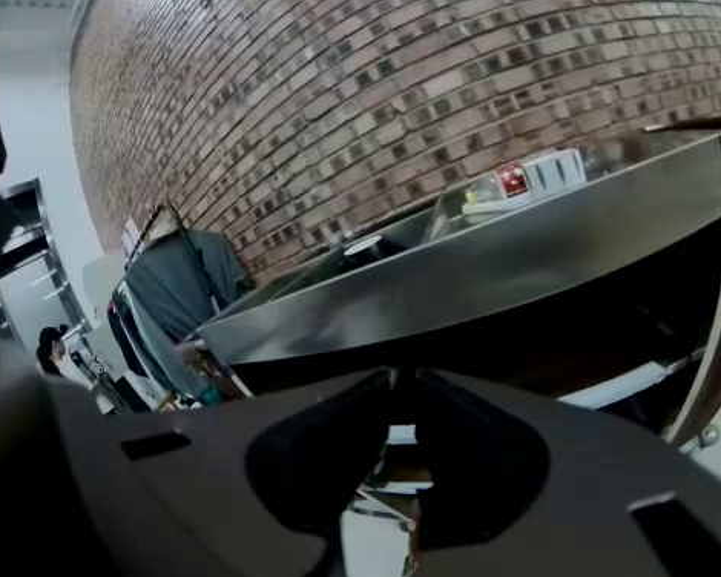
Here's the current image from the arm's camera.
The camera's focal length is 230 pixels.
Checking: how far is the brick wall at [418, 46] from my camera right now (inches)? about 16.0 in
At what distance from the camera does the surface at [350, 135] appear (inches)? about 23.5 in
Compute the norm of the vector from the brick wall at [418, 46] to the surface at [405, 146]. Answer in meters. about 0.292 m
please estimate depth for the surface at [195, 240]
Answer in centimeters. about 86.1 cm
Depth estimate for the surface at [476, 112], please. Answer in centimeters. about 44.8 cm
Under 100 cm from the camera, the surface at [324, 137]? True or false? true
